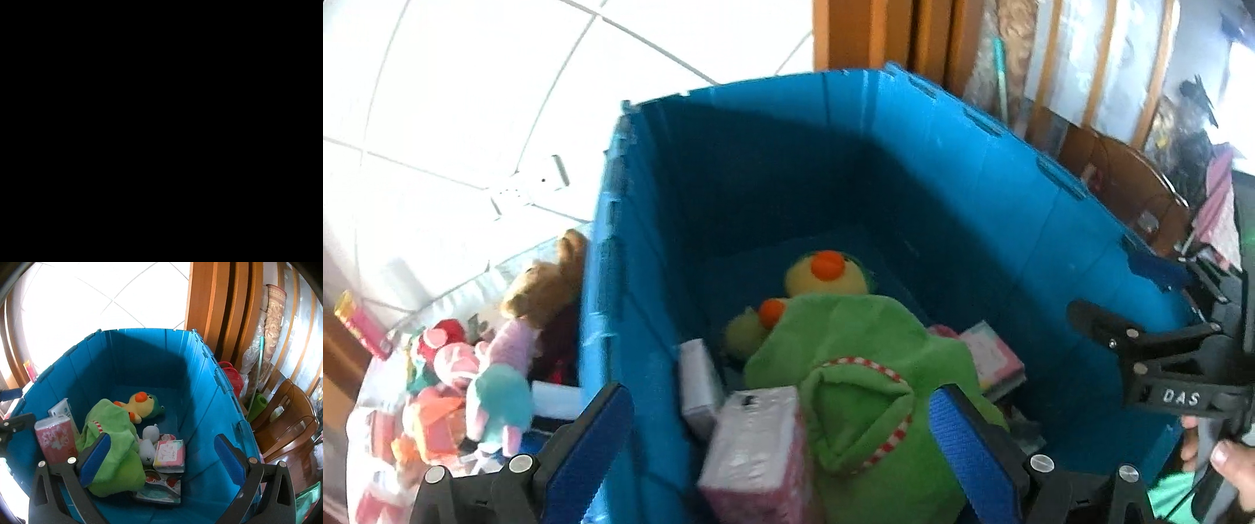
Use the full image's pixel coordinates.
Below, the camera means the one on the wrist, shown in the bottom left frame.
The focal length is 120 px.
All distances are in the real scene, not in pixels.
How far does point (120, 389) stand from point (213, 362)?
480 millimetres

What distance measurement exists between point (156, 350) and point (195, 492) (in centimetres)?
49.4

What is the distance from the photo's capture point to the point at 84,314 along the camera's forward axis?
1.761ft

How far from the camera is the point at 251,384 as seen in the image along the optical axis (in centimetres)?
89.3

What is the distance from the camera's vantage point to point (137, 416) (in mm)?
403

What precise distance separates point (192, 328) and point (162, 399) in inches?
17.79

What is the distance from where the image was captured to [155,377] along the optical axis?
1.885ft

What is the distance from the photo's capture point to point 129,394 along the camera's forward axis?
1.883 feet

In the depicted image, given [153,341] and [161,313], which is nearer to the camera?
[153,341]

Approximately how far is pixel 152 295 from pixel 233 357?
0.691 m

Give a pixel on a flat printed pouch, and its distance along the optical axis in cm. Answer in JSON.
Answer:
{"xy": [159, 489], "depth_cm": 23.4}

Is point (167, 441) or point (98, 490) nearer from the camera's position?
point (98, 490)

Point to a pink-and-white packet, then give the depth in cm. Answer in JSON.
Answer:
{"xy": [169, 453], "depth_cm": 27.8}

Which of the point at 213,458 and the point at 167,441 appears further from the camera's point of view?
the point at 167,441

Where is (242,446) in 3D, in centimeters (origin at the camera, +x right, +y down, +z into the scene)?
(8.8, 5.3, 10.6)

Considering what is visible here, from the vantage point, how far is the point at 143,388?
1.966 feet

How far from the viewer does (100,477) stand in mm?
157

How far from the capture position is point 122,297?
0.524m

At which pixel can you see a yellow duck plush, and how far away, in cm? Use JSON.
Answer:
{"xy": [143, 407], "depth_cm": 42.3}

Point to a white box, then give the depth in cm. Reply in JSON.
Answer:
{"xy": [62, 411], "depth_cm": 23.7}

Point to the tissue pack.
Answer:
(55, 441)

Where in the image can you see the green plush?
(113, 443)

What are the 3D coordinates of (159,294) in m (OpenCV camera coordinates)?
(-0.011, -0.608, 0.538)
